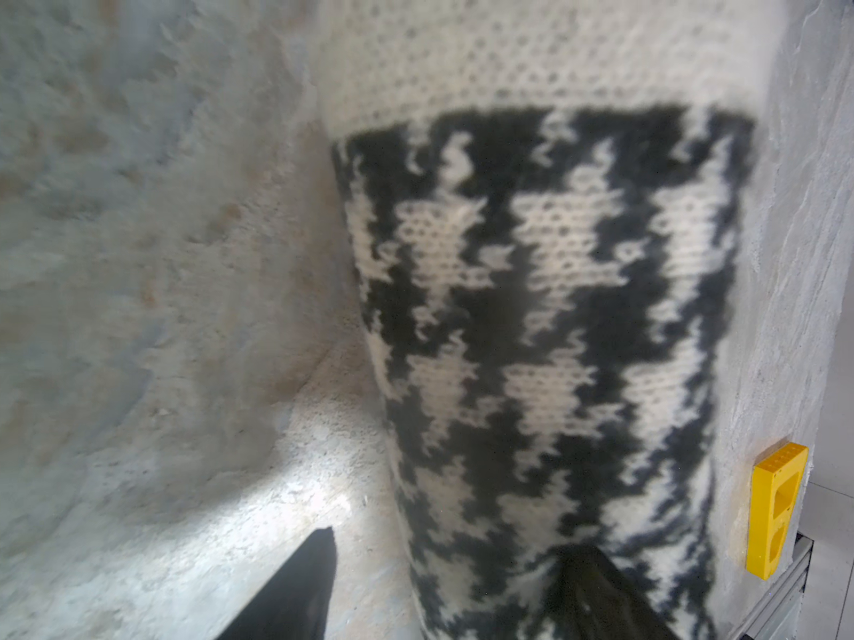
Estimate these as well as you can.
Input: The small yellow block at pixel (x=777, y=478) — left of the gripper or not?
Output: no
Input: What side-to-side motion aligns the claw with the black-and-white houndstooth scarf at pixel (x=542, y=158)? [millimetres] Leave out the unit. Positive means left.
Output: -15
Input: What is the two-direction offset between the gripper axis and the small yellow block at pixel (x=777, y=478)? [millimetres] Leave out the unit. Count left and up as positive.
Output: (-307, -178)
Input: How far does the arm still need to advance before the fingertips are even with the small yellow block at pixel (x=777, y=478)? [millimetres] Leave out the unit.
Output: 178
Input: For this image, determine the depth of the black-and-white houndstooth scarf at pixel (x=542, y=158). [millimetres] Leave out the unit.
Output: 59
